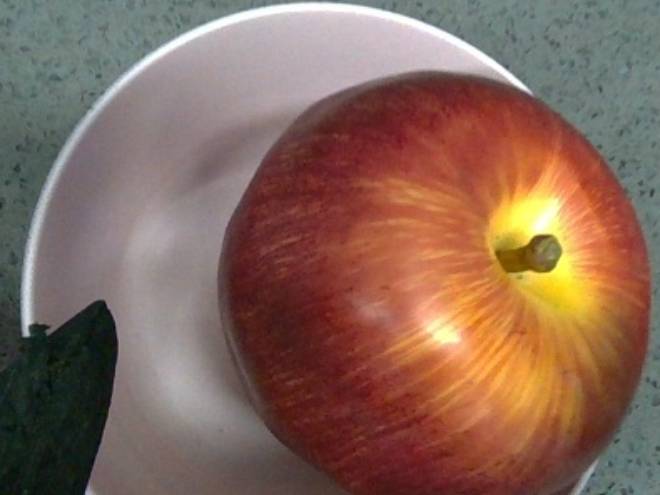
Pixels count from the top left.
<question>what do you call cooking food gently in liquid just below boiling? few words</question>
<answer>Simmering</answer>
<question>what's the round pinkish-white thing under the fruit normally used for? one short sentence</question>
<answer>It's a dish normally used for holding or serving food.</answer>
<question>Less than 90 millimetres between the lens and pixel (487, 19)? Return JSON.</question>
<answer>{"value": false}</answer>
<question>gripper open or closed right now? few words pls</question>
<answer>Looks open, only one finger visible</answer>
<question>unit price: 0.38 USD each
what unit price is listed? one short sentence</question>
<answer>The listed unit price is 0.38 USD each.</answer>
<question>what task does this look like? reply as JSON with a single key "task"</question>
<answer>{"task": "picking up or placing an apple at a bowl"}</answer>
<question>How far back from the lens is the small pale bowl at pixel (136, 218) (millimeters)? Return JSON.</question>
<answer>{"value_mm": 148}</answer>
